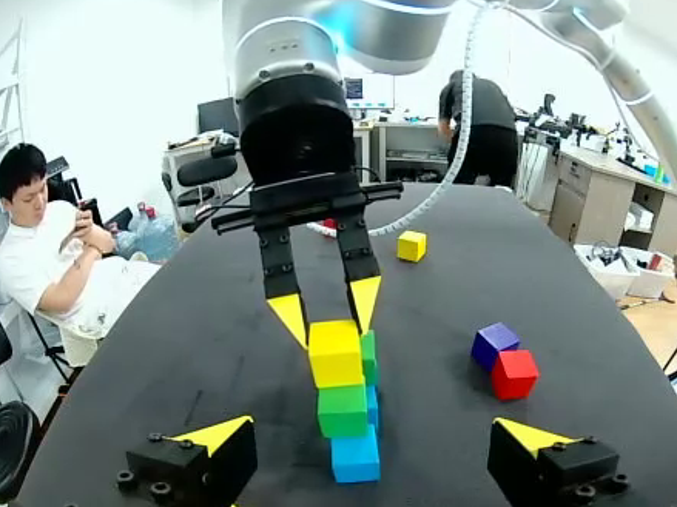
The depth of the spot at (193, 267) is 47.6 cm.
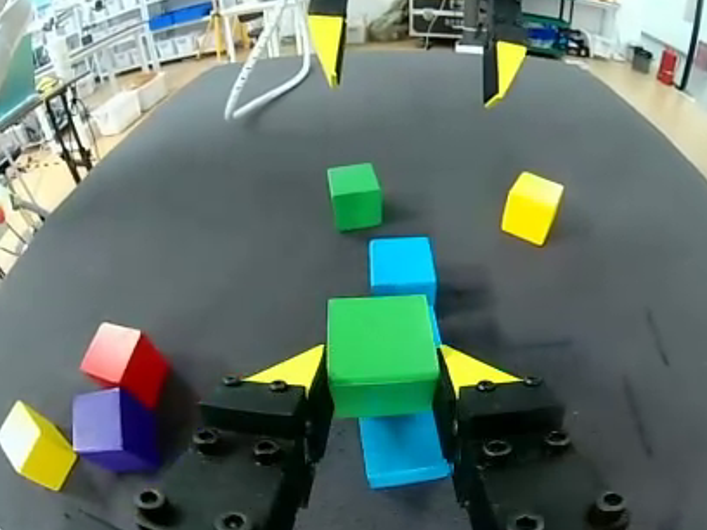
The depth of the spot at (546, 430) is 6.4 cm.
